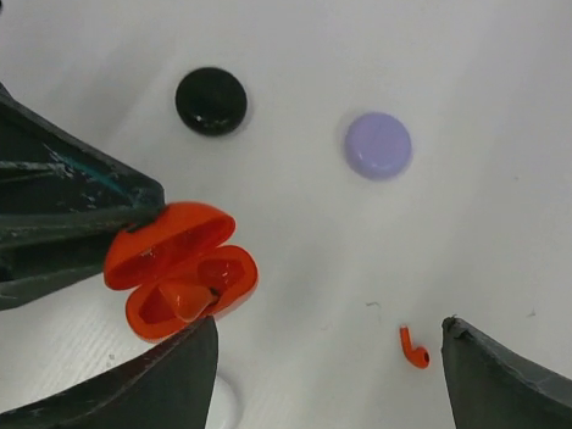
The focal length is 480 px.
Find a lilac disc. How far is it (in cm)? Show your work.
Location: (377, 144)
Endpoints: (378, 112), (378, 179)
Apparent size = 179 - 112 = 67 px
Actual size ≈ 4.9 cm
Depth = focal length · actual size / apparent size = 480 · 4.9 / 67 = 35.1 cm
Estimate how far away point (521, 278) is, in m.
0.364
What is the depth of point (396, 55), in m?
0.376
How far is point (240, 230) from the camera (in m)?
0.332
